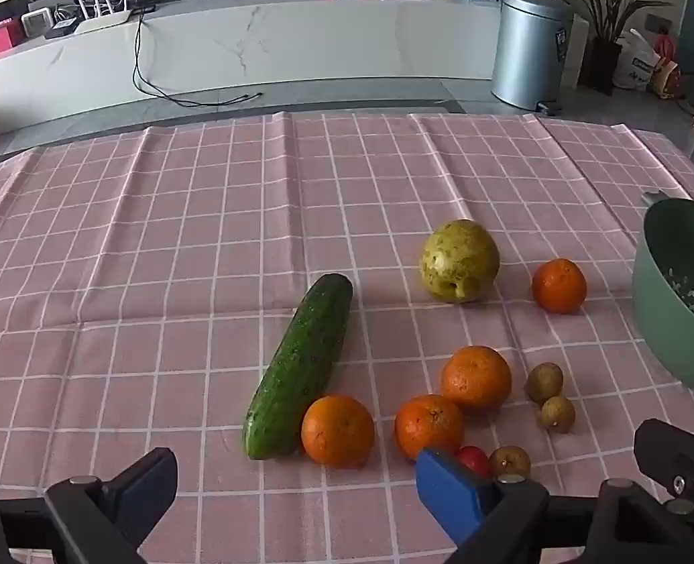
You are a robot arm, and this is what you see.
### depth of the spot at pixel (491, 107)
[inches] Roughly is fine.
64 inches.

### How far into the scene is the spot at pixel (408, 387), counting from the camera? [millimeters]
345 millimeters.

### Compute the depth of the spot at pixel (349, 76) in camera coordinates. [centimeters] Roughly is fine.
172 centimeters.

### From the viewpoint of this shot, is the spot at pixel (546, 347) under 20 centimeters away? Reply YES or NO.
NO.

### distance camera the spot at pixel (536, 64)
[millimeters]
1502 millimeters.

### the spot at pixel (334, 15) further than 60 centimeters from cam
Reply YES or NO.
YES.

